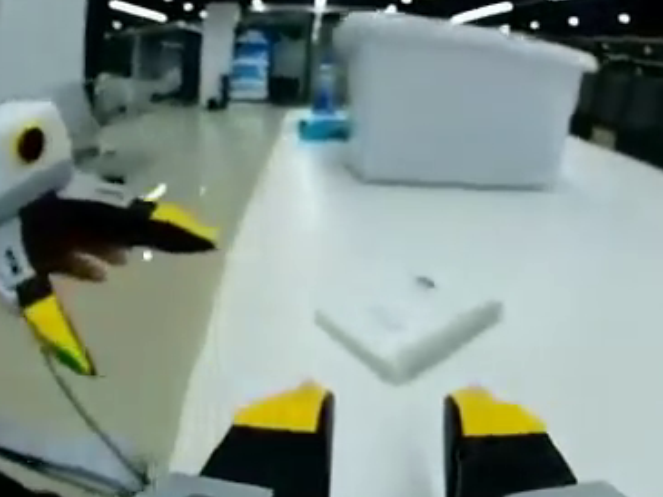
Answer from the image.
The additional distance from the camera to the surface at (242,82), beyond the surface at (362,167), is 5.318 m.
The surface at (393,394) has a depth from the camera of 0.204 m.
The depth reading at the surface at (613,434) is 0.154 m.
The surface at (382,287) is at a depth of 0.290 m.
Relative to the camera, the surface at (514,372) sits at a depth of 0.213 m.
